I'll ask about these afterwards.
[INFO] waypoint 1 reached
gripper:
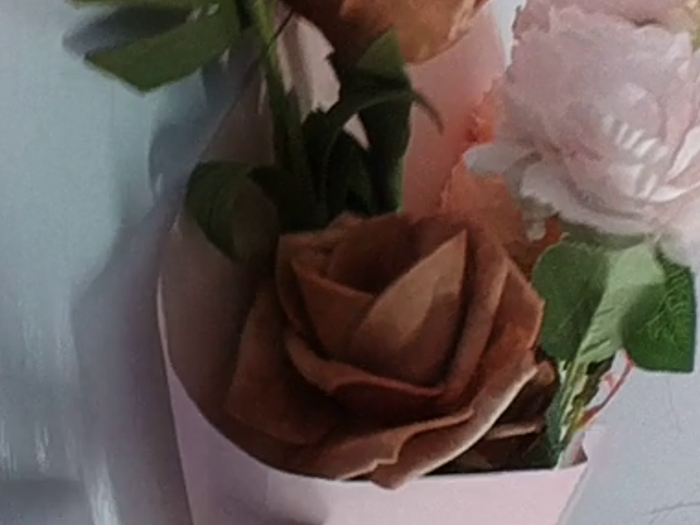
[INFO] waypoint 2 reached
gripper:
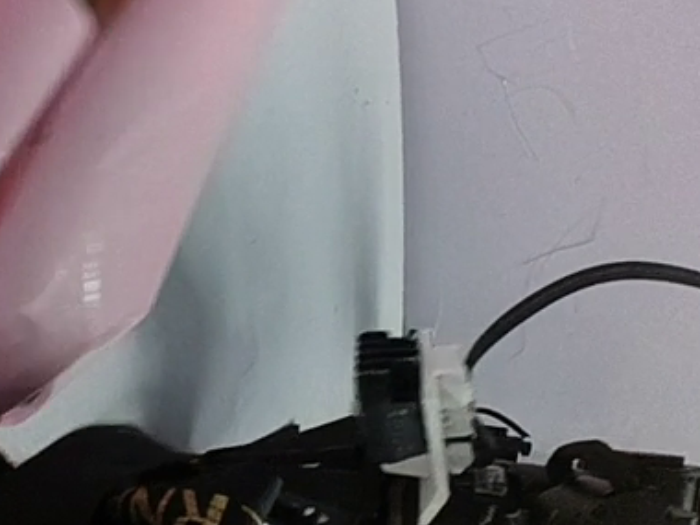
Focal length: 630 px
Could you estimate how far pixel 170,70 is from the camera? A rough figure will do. 14 cm
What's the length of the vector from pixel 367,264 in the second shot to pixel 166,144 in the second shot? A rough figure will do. 44 cm
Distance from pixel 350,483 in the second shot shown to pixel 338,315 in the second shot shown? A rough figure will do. 24 cm
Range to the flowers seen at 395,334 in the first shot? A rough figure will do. 9 cm
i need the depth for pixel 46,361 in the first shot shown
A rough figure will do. 9 cm
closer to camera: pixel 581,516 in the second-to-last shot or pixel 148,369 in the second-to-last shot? pixel 148,369 in the second-to-last shot
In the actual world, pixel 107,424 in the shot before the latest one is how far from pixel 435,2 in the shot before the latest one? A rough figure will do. 9 cm
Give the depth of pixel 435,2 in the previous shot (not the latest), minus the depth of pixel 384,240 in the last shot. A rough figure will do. -53 cm
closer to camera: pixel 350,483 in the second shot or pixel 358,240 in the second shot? pixel 350,483 in the second shot
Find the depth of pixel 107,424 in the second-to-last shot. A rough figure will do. 10 cm
